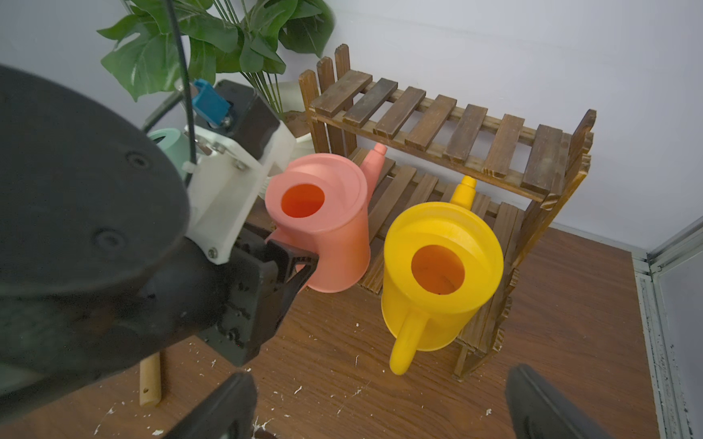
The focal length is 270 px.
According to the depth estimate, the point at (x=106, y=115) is 3.4 inches from the camera.
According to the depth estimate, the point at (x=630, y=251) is 18.5 inches from the camera.
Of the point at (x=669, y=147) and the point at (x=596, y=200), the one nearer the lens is the point at (x=669, y=147).
